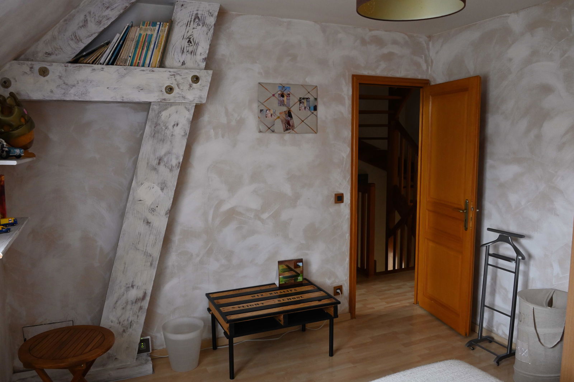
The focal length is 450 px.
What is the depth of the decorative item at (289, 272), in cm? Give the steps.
Endpoints: (289, 259), (289, 285)
True size ≈ 20.8 cm
Size in the image = 285 - 259 = 26 px
Depth = focal length · true size / size in the image = 450 · 20.8 / 26 = 360.0 cm
